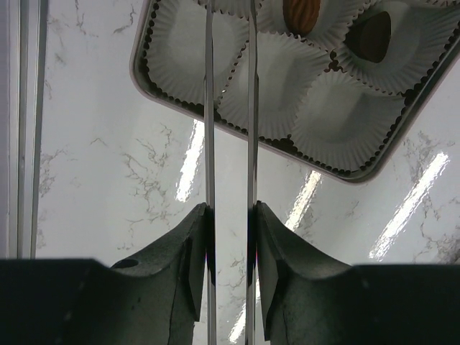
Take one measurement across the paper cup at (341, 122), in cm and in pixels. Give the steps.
Actual size: about 6.5 cm
Edge pixels: (300, 105), (383, 139)
Apparent size = sqrt((383 - 300)^2 + (139 - 105)^2) = 90 px
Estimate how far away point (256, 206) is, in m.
0.14
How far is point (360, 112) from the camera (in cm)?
22.3
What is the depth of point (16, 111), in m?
0.26
